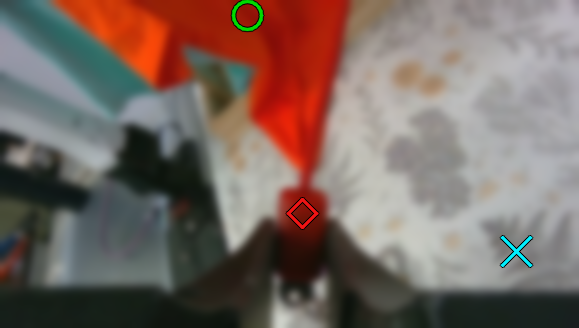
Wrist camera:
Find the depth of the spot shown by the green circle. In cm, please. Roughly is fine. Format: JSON {"estimate_cm": 51}
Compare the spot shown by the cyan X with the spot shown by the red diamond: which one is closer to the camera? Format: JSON {"estimate": "spot shown by the red diamond"}
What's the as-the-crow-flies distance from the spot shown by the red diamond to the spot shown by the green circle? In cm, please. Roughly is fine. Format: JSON {"estimate_cm": 44}
